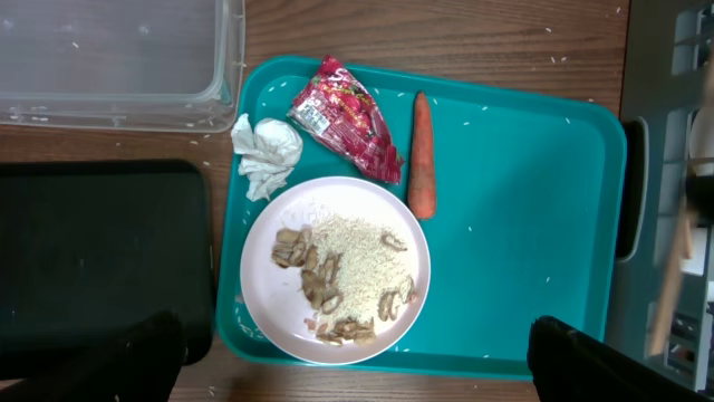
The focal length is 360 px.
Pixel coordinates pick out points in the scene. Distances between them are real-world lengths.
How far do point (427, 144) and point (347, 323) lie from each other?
197 millimetres

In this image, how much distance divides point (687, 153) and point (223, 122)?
0.45 meters

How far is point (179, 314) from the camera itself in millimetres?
354

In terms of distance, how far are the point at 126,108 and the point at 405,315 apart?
0.32 metres

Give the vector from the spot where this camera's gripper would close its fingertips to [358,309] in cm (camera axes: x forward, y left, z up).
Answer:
(27.1, -0.2, -7.5)

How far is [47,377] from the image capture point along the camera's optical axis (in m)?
0.06

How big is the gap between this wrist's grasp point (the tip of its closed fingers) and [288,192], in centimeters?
26.3

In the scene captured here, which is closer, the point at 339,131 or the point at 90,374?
the point at 90,374

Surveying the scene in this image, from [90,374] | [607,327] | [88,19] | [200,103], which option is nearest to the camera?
[90,374]

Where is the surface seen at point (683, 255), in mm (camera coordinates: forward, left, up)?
(332, -301, -49)

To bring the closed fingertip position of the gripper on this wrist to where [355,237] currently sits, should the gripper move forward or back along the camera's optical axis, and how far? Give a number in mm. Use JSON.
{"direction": "forward", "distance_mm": 270}

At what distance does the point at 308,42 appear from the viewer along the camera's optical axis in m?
0.37

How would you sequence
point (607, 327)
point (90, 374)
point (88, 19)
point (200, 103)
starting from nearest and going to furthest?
point (90, 374), point (200, 103), point (88, 19), point (607, 327)

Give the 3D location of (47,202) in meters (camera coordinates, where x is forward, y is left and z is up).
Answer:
(0.342, 0.297, 0.000)

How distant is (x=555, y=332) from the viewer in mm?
84

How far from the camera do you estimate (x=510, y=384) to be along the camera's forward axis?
1.314 ft

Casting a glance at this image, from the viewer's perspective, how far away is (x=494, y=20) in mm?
390

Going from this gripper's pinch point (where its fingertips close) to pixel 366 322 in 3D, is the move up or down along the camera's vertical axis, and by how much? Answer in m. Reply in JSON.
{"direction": "down", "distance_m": 0.088}

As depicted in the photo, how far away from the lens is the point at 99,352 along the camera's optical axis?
6.8cm

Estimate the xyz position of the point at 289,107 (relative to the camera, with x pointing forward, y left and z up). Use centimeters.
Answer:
(36.3, 6.9, 9.5)

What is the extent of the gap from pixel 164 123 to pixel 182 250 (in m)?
0.12

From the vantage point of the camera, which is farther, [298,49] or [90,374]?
[298,49]

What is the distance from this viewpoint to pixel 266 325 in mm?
352

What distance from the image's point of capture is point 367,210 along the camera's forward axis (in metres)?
0.37

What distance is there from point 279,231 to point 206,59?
7.24 inches

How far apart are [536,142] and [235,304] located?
1.183 ft
